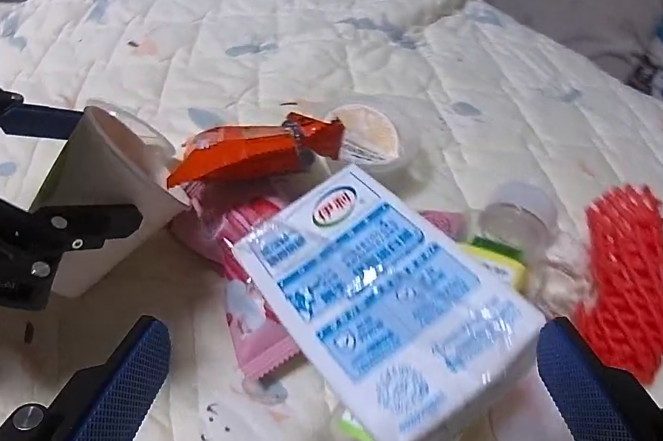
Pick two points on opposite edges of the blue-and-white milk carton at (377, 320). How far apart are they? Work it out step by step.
Physical size ≈ 6.2 cm
Opposite edges: (313, 365), (472, 256)
Apparent size = sqrt((472 - 313)^2 + (365 - 256)^2) = 193 px
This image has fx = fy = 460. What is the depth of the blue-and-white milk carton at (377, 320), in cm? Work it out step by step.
Depth = focal length * physical size / apparent size = 460 * 6.2 / 193 = 14.8 cm
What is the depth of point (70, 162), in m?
0.185
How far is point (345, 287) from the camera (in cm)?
15.1
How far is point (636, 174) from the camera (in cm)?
34.8
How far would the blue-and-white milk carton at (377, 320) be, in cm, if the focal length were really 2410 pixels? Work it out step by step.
Depth = focal length * physical size / apparent size = 2410 * 6.2 / 193 = 77.4 cm
